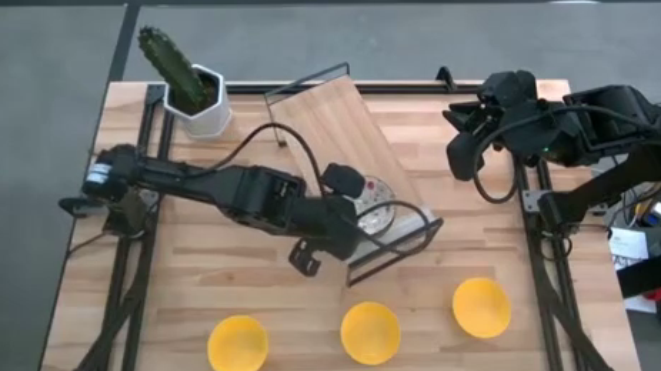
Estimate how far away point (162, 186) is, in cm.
60.6
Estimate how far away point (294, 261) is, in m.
0.73
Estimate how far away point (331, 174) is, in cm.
72.3
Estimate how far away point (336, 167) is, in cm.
72.0
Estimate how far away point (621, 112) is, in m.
0.52
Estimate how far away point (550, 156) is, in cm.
53.8
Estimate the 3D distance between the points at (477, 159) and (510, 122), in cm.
10.3
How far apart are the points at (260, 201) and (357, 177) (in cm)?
17.6
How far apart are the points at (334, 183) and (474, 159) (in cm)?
21.6
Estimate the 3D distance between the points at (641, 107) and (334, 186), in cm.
41.4
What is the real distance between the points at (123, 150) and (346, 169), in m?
0.33
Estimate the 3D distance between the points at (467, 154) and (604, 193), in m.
0.37
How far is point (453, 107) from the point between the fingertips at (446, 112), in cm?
1.3
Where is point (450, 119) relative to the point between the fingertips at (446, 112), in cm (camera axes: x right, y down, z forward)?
0.1, 1.3, -2.2
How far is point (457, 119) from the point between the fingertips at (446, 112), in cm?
4.5
